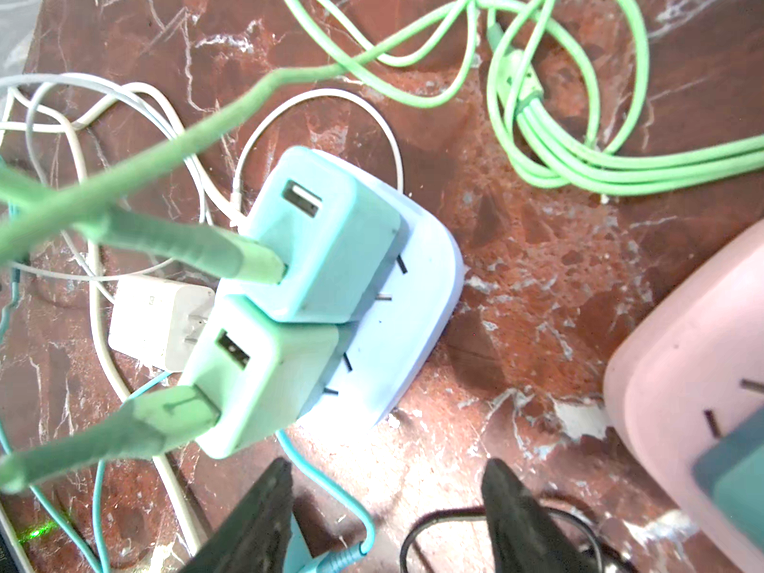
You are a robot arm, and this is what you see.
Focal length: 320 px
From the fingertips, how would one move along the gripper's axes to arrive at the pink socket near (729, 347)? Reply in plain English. Relative to the jaws and in their own frame, the pink socket near (729, 347) is 9.3 cm right, 3.6 cm up and 0.7 cm forward.
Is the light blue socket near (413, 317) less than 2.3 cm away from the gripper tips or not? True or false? false
